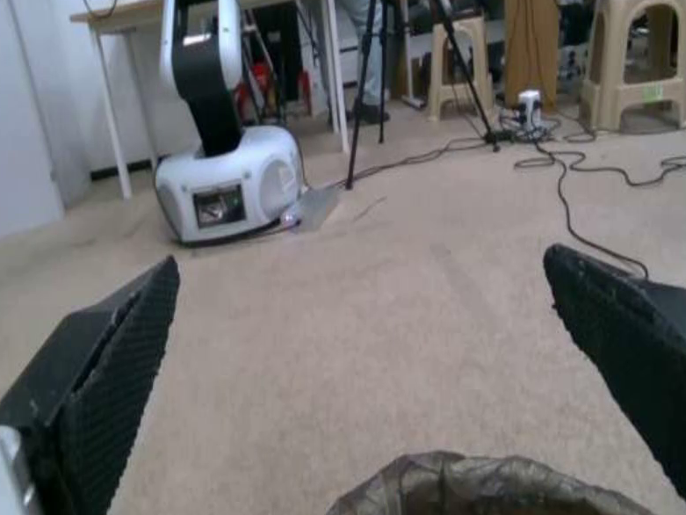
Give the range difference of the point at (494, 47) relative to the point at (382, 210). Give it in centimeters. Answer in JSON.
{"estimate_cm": 119}
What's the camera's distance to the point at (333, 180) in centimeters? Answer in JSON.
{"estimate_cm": 182}
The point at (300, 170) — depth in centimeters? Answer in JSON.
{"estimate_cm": 157}
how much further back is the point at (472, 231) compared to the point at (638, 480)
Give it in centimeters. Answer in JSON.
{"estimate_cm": 65}
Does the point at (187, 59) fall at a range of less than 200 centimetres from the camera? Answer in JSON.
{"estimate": true}
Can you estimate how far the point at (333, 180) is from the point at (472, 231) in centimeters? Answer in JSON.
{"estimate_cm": 75}
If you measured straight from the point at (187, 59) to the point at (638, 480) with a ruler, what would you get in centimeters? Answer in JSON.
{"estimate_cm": 130}
